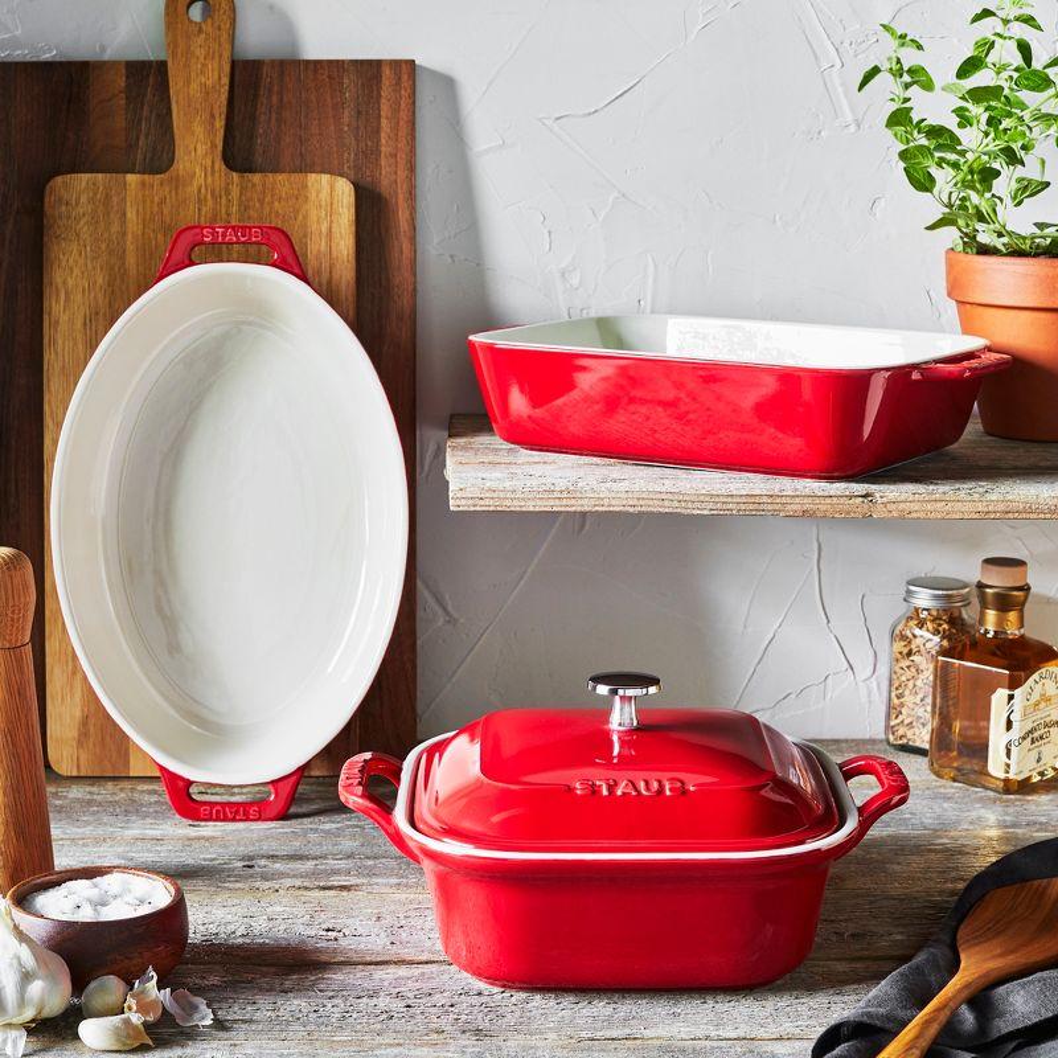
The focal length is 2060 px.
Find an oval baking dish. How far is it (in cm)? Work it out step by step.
Position in the image: (232, 521)
Edges: (226, 230), (232, 817)
Size in the image = sqrt((232 - 226)^2 + (817 - 230)^2) = 587 px
Real size ≈ 35.0 cm
Depth = focal length * real size / size in the image = 2060 * 35.0 / 587 = 122.8 cm
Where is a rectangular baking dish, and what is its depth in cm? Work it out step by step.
Position in the image: (730, 390)
Edges: (480, 382), (972, 398)
Size in the image = sqrt((972 - 480)^2 + (398 - 382)^2) = 492 px
Real size ≈ 26.1 cm
Depth = focal length * real size / size in the image = 2060 * 26.1 / 492 = 109.3 cm
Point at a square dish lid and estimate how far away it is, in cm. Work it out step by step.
Position in the image: (623, 780)
Edges: (413, 780), (829, 788)
Size in the image = sqrt((829 - 413)^2 + (788 - 780)^2) = 416 px
Real size ≈ 20.8 cm
Depth = focal length * real size / size in the image = 2060 * 20.8 / 416 = 103.0 cm
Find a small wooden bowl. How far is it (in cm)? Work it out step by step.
Position in the image: (107, 935)
Edges: (11, 913), (187, 944)
Size in the image = sqrt((187 - 11)^2 + (944 - 913)^2) = 179 px
Real size ≈ 8.6 cm
Depth = focal length * real size / size in the image = 2060 * 8.6 / 179 = 99.0 cm
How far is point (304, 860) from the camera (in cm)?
115.5
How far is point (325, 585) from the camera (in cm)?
123.8
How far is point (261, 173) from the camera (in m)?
1.212
